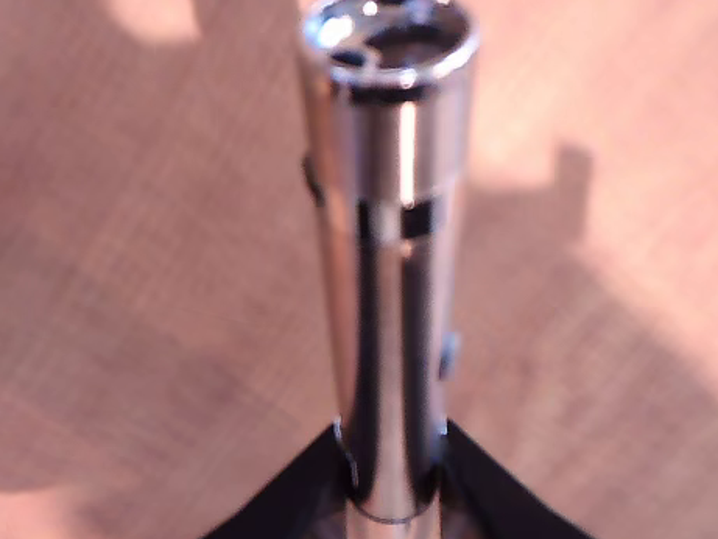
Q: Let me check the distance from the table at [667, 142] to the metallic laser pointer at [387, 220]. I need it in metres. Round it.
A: 0.10 m
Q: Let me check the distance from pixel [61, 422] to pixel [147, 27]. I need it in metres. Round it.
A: 0.08 m
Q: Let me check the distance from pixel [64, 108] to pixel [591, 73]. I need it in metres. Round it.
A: 0.10 m
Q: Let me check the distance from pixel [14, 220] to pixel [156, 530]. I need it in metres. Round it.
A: 0.08 m
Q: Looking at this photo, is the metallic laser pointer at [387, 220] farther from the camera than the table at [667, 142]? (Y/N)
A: N
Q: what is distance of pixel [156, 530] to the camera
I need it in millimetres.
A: 160 mm
